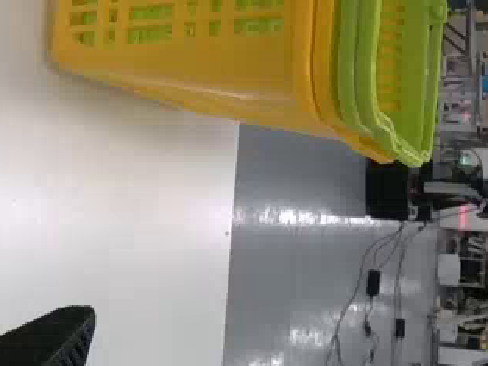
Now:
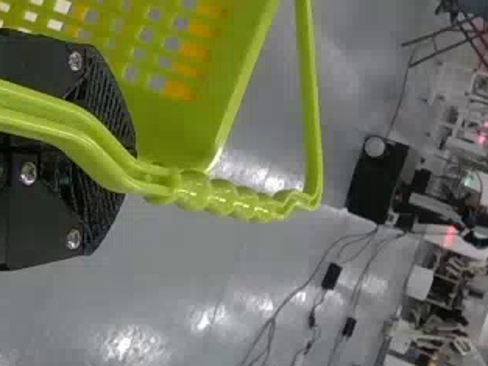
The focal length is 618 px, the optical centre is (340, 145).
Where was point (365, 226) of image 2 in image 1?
[390, 228]
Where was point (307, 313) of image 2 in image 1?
[362, 323]
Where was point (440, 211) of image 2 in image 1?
[454, 191]
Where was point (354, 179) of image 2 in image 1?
[368, 186]
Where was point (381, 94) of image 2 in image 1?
hidden
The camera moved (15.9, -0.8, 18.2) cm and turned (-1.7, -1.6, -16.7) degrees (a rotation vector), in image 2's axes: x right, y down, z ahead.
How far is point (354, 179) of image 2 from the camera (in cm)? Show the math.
Match in image 1: (368, 186)
Lens distortion: small
Corrected for the turn = (368, 186) rotated by (1.7, 1.6, 16.7) degrees = (375, 177)
Shift in x = 375 − 354 = 21 px
Pixels from centre = 375 − 340 = 35 px
Depth = (focal length × move right − pixels from centre × move ahead) / shift = (618 × 15.9 − 35 × 18.2) / 21 = (9826.2 − 637) / 21 = 9189.2 / 21 = 437.6 cm
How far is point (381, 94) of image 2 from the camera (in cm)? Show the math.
Match in image 1: hidden, so can't triangulate
Depth by eye ≈ 447.4 cm
